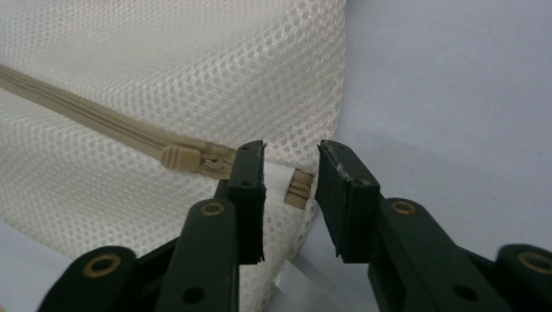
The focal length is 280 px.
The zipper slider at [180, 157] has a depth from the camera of 11cm.
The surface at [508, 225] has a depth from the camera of 11cm.
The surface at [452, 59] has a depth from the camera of 13cm.
